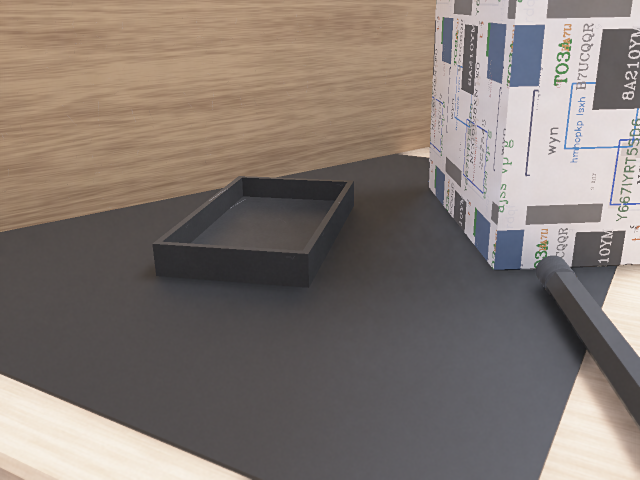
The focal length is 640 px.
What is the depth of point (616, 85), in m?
0.207
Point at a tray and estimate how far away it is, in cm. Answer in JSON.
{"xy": [258, 225], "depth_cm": 27.0}
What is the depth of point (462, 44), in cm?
25.7
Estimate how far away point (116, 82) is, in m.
0.289
